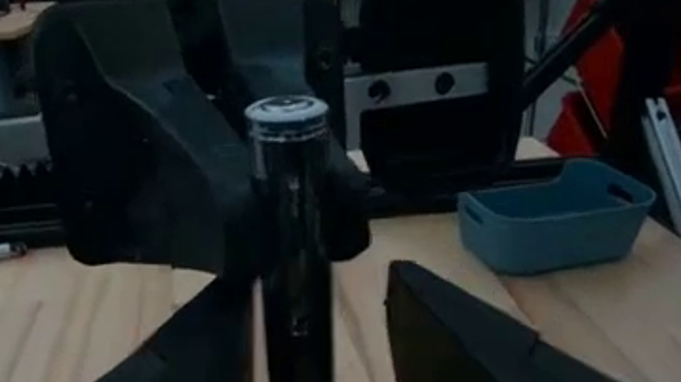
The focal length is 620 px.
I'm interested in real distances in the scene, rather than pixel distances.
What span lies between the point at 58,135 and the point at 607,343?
1.484 ft

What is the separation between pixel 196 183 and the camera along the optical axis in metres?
0.097

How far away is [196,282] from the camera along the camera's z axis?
535mm

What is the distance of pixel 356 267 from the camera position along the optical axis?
565mm

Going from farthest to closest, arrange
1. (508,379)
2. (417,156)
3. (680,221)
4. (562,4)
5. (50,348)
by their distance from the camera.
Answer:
(562,4) > (680,221) > (50,348) > (417,156) > (508,379)

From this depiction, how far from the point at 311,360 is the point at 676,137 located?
25.32 inches

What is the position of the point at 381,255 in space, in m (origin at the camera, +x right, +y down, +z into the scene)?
(0.036, 0.060, 0.583)

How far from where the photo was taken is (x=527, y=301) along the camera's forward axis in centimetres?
52.5

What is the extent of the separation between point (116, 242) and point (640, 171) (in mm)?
637

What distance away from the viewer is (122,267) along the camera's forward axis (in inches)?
21.85

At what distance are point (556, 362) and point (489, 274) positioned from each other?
19.69 inches

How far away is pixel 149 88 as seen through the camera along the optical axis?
11.5 cm

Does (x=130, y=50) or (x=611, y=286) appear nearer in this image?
(x=130, y=50)

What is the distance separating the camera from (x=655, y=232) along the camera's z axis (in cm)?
63.2

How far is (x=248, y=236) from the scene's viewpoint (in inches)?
3.49

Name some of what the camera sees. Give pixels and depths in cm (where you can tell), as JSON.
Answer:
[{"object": "teal tray", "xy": [554, 215]}, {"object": "silvery cap", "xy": [288, 120], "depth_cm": 7.9}]

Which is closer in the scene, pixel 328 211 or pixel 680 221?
pixel 328 211

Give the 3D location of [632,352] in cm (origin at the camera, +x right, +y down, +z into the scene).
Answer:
(20.5, 11.5, 47.0)
